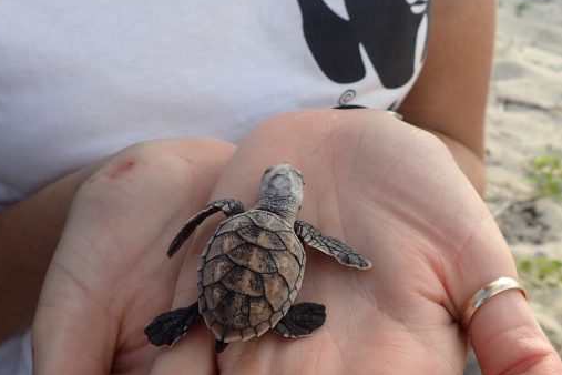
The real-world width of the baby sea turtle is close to 6.2 cm.
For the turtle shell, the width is 3.0 cm.
